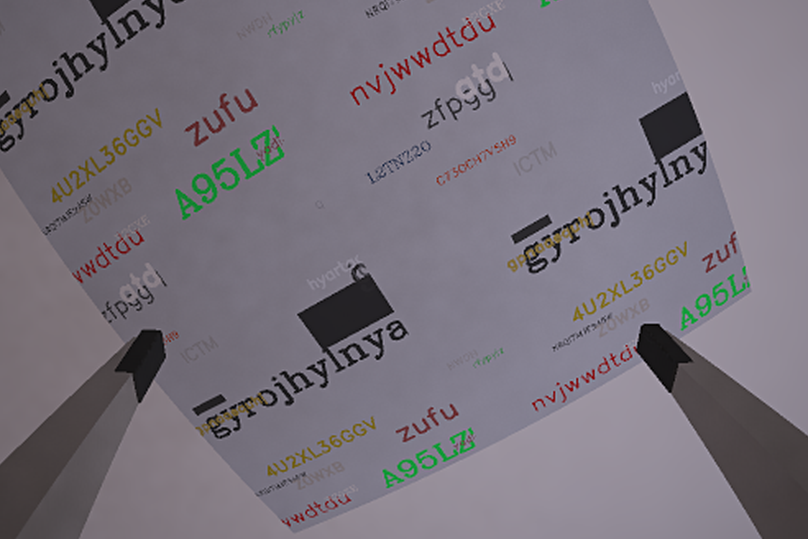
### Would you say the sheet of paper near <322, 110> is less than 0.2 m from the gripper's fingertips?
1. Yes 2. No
1. Yes

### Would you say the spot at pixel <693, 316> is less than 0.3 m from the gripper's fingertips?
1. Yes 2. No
1. Yes

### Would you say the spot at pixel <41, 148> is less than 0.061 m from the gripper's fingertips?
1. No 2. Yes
1. No

